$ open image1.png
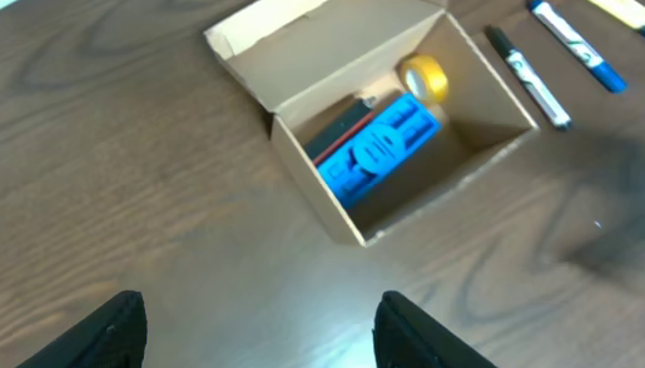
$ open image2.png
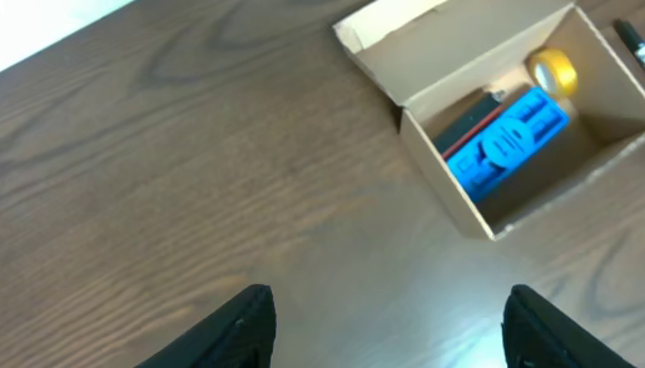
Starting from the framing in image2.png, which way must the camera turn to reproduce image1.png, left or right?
right
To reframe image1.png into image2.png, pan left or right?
left
